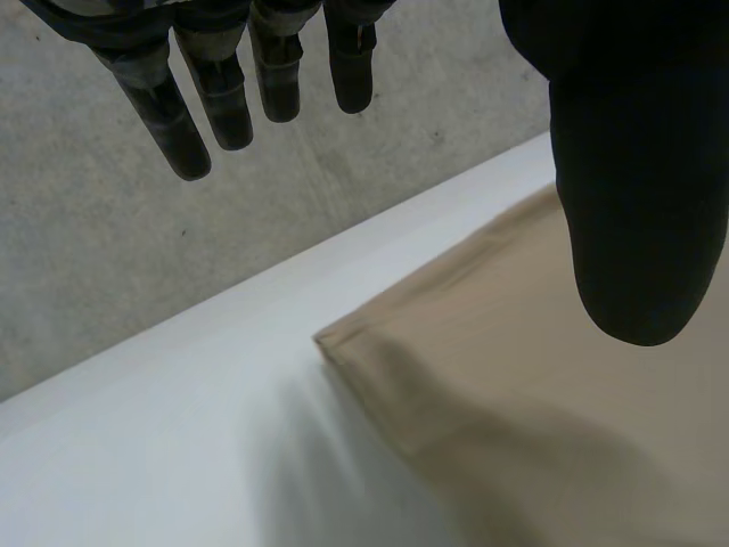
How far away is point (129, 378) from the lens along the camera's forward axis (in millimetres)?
476

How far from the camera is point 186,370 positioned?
0.433 m

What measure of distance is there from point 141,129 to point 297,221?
24.0 cm

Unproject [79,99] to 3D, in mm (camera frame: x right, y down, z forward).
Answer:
(-354, -220, 548)

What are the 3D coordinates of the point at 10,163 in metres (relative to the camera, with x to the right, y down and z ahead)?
(-0.429, -0.138, 0.536)

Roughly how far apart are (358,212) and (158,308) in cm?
32.7

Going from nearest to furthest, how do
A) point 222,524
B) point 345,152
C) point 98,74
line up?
point 222,524, point 98,74, point 345,152

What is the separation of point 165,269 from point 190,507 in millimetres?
439

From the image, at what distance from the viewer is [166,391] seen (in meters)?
0.406

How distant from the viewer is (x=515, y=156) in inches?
28.36

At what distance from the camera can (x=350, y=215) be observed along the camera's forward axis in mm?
707

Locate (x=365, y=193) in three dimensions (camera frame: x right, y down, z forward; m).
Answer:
(-0.001, -0.133, 0.708)

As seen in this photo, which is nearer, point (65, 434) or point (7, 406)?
point (65, 434)

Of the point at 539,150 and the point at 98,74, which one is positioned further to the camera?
the point at 539,150

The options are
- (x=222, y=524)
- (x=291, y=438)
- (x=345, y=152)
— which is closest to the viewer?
(x=222, y=524)

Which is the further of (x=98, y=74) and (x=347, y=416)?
(x=98, y=74)

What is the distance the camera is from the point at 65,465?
356 millimetres

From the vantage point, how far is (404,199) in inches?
28.90

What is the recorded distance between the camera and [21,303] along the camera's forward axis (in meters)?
0.570

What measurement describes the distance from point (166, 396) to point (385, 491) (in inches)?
10.37

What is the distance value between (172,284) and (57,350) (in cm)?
17.0

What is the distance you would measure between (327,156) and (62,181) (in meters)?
0.351

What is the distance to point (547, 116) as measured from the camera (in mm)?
802
